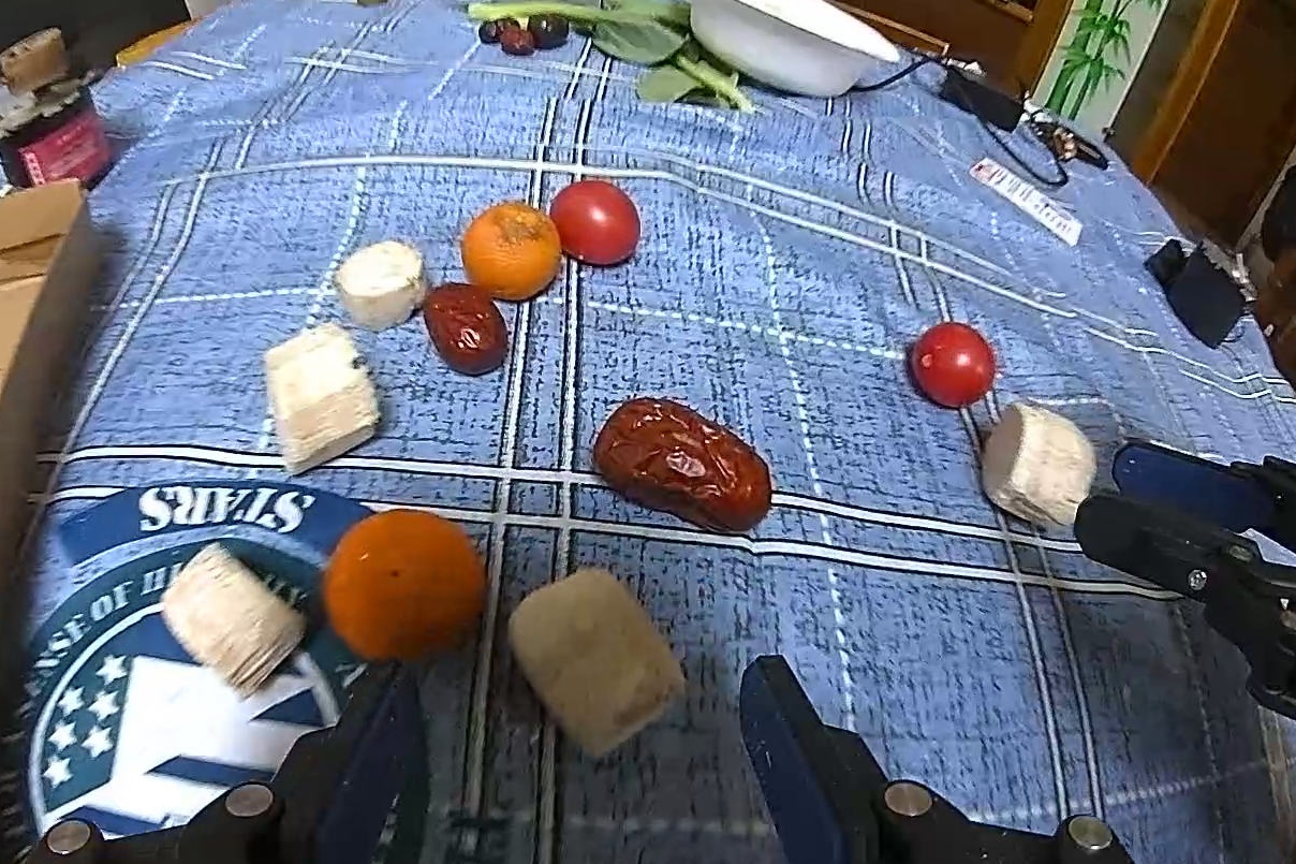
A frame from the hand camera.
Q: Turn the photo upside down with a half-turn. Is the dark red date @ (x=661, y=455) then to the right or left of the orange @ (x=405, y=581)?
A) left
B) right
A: A)
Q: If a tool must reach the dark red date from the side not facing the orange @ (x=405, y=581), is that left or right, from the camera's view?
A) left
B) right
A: B)
